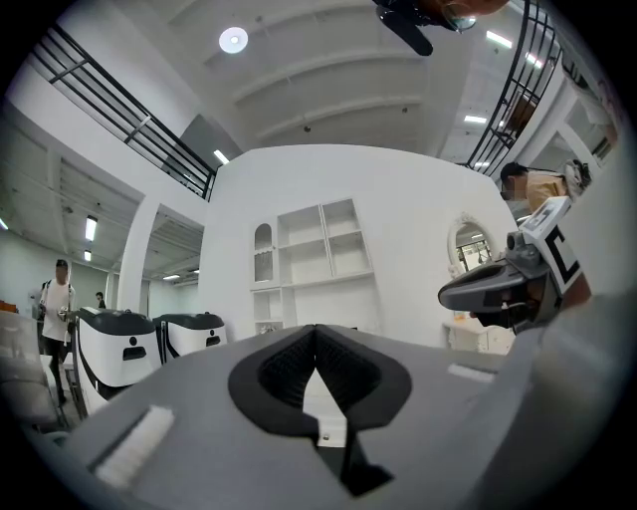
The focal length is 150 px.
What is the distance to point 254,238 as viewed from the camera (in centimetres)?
130.8

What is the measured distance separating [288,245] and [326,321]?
71.4cm

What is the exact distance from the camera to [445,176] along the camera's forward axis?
4.193 ft

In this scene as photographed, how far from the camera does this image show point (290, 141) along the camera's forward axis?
4013 millimetres

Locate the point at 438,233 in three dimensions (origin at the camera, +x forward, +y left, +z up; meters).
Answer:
(1.162, -1.139, 0.185)

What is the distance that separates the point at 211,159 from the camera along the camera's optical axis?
11.036ft

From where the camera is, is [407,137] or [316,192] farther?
[407,137]

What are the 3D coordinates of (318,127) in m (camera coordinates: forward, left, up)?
(3.671, -0.070, 3.706)

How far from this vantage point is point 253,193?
6.104 feet

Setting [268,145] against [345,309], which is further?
[268,145]

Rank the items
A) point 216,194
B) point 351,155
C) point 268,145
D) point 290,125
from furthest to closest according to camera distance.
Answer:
point 268,145, point 290,125, point 216,194, point 351,155

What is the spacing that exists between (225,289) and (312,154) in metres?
2.015

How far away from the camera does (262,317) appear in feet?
3.959

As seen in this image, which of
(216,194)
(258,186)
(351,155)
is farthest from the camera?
(216,194)

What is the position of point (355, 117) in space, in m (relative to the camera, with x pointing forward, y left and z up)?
(3.346, -1.150, 3.914)

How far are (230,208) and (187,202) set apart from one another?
0.668 meters

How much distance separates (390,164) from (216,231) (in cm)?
239.1

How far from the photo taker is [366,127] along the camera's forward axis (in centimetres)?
363.7

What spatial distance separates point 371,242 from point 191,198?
249.3 centimetres

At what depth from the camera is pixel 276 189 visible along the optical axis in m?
1.762

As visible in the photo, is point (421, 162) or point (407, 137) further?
point (407, 137)

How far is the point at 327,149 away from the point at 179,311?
6.962 m

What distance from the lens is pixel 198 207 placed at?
6.266 feet
